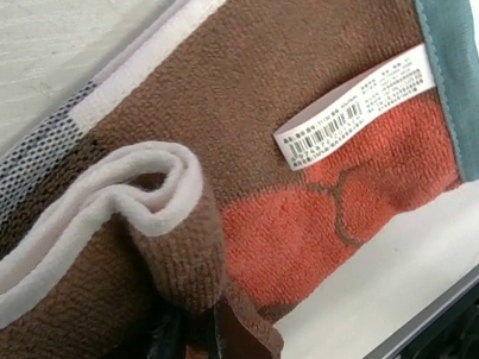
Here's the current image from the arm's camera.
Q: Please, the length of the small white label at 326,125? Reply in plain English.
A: End to end, the small white label at 326,125 spans about 5.7cm.
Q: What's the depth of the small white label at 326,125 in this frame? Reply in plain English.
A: The small white label at 326,125 is at a depth of 14.4cm.
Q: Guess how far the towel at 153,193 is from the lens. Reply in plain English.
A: The depth of the towel at 153,193 is 9.9cm.
